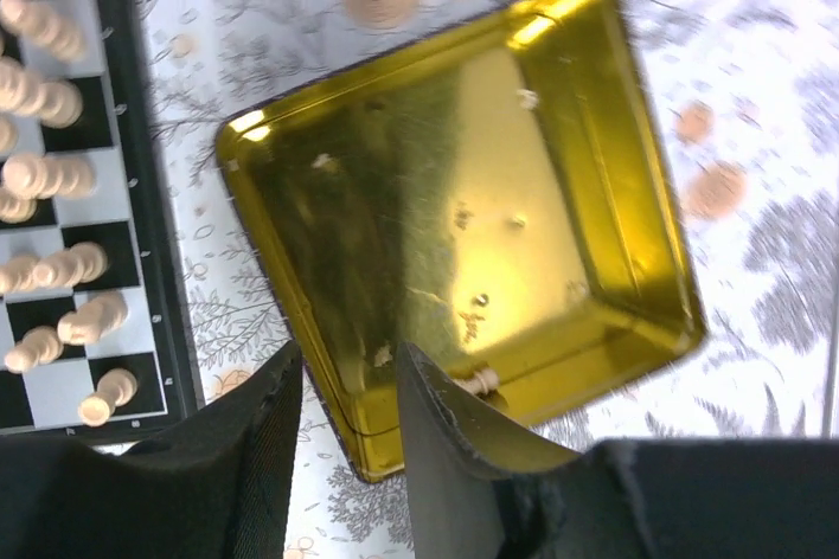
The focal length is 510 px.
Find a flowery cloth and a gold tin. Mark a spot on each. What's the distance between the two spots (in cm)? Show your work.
Flowery cloth: at (744, 58), depth ≈ 25.8 cm
Gold tin: at (450, 192), depth ≈ 25.7 cm
Difference in the image plane ≈ 16.5 cm
Depth difference = 25.8 - 25.7 = 0.1 cm
Straight-line distance = sqrt(difference in the image plane^2 + depth difference^2) = sqrt(16.5^2 + 0.1^2) = 16.5 cm
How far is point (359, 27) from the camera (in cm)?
24.1
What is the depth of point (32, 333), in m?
0.23
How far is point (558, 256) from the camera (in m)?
0.27
